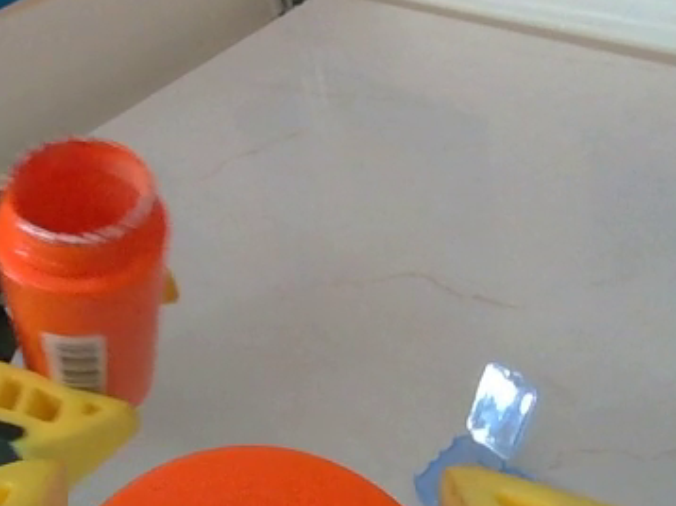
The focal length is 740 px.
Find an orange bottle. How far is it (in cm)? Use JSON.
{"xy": [80, 214], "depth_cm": 21.9}
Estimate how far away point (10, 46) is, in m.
0.753
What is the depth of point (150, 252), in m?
0.211
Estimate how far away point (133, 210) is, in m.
0.206
